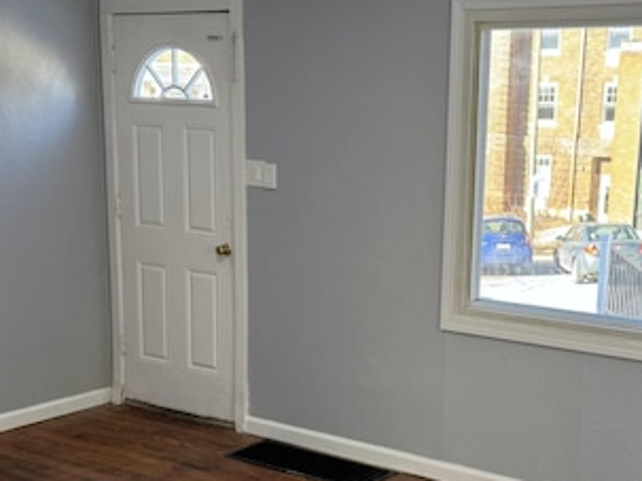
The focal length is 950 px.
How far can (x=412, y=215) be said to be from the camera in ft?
13.6

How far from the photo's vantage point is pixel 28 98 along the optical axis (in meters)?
4.94

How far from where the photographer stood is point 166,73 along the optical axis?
16.5 feet

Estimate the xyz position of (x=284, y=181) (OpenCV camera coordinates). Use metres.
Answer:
(-0.16, -0.27, 4.58)

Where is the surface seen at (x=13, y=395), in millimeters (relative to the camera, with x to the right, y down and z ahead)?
(-1530, 789, 4971)

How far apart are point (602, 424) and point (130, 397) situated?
2.81 m

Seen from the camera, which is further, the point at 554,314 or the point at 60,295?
the point at 60,295

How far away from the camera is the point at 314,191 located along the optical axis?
4.47m

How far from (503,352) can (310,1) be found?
1.79 meters

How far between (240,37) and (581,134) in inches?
69.6

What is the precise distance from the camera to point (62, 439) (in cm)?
480

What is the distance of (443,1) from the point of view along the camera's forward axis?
3.97 metres

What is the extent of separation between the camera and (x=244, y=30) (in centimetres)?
465

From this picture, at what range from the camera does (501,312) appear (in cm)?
395

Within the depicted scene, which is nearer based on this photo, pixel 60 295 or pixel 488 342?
pixel 488 342

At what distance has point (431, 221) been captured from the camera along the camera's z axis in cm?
408

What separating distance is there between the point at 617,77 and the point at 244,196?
76.3 inches

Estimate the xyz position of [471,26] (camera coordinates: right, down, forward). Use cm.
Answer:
(62, -87, 391)

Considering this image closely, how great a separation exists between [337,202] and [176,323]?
128cm

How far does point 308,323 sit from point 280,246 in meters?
0.39

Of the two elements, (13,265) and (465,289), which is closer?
(465,289)
